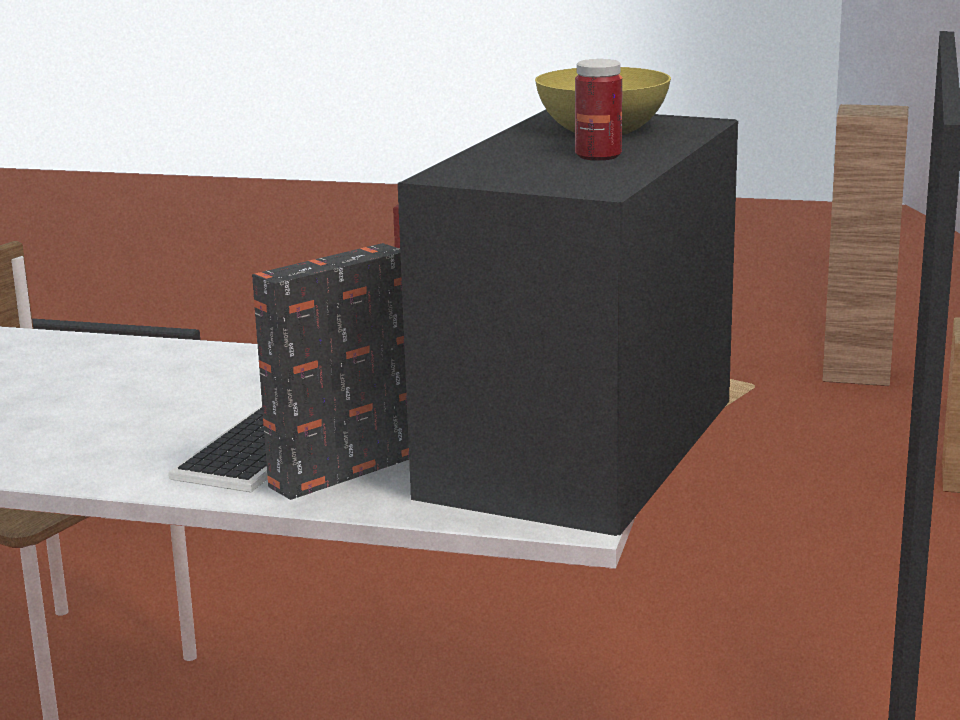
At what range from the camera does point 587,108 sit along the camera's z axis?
203.7 cm

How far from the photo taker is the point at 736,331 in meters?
5.201

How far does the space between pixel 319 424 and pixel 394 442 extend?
0.444 feet

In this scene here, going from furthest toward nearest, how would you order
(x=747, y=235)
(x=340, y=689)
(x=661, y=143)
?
(x=747, y=235) → (x=340, y=689) → (x=661, y=143)

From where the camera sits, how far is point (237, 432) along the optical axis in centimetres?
231.3

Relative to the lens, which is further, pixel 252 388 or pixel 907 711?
pixel 252 388

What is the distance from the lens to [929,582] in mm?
3583

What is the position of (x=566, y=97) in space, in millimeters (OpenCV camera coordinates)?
(116, -352, 2142)

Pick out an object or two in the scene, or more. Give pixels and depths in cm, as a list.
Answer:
- box [332, 368]: 212.0 cm

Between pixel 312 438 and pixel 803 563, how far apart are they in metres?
1.867

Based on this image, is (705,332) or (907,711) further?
(705,332)

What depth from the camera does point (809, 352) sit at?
499.9 cm

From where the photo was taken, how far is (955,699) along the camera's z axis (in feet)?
10.286

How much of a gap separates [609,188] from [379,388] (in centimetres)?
46.0

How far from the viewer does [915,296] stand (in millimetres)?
5496

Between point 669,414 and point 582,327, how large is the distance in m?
0.271

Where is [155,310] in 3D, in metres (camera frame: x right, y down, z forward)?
(-1.127, -0.172, 5.551)

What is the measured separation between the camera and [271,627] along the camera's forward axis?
3464 millimetres
